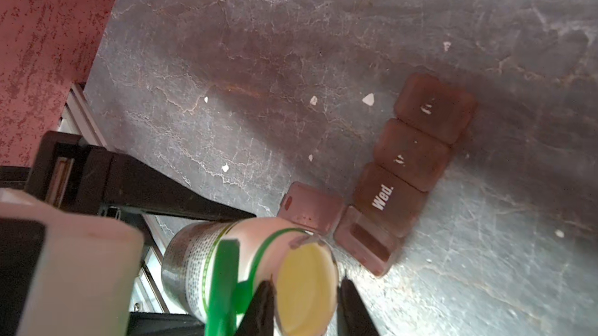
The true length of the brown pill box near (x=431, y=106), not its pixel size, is 4.0 cm.
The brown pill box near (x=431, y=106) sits 17.6 cm from the camera.
